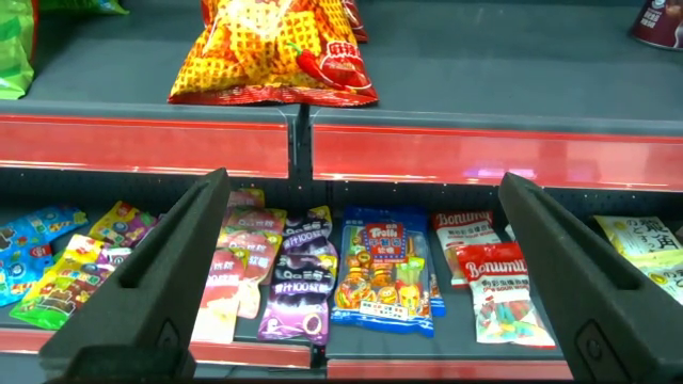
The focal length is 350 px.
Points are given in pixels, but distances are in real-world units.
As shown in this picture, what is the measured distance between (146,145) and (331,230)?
440 millimetres

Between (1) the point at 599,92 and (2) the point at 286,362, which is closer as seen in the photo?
(1) the point at 599,92

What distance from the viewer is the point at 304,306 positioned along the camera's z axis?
551 millimetres

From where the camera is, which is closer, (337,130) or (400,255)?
(337,130)

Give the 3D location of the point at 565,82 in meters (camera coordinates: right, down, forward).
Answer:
(0.198, -0.100, 0.307)

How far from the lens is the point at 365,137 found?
0.239m

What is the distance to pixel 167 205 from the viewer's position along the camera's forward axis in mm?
737

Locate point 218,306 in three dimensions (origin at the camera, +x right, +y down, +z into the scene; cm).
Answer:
(-18.6, 16.9, 54.1)

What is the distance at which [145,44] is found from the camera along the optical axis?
0.334m

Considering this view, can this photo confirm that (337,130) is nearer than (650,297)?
No

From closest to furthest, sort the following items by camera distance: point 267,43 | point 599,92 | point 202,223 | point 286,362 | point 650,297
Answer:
point 650,297 → point 202,223 → point 267,43 → point 599,92 → point 286,362

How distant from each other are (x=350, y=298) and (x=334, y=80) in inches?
15.36

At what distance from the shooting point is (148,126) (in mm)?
240

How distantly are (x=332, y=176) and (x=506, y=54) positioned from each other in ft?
0.759

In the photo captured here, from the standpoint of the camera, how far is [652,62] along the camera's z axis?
34.3 centimetres

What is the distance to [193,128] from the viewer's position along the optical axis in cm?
23.9

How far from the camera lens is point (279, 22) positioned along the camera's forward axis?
8.69 inches

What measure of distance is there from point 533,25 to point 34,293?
0.822m

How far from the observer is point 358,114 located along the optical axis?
241 mm

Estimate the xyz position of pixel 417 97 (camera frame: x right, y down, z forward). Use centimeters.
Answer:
(6.1, -7.7, 27.5)

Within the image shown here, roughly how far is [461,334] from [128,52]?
57.1cm

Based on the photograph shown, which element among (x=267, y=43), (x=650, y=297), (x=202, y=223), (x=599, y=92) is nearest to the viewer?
(x=650, y=297)

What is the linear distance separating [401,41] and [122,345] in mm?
366
